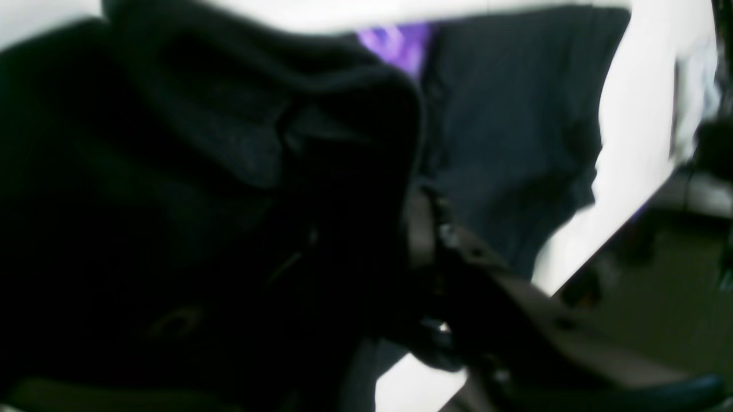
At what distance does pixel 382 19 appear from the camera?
0.449 ft

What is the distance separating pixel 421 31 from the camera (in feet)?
0.495
